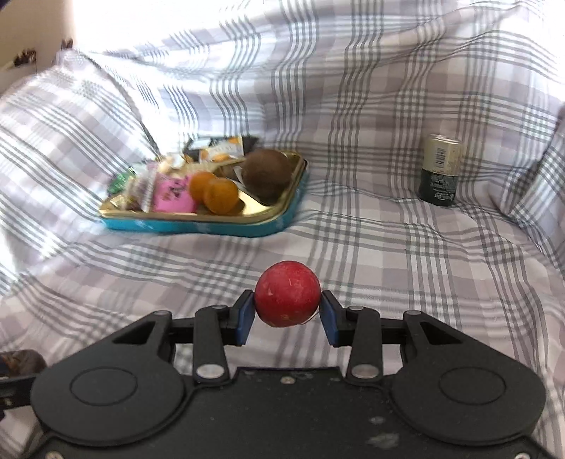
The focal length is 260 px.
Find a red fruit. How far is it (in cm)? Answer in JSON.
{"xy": [287, 290], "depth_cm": 12.7}
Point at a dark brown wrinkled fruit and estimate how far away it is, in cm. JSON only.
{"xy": [267, 169], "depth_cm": 30.5}
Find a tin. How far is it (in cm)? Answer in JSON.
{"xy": [442, 152], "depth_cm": 29.6}
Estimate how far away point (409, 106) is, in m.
0.315
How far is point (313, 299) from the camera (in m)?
0.129
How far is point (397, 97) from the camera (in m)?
0.319
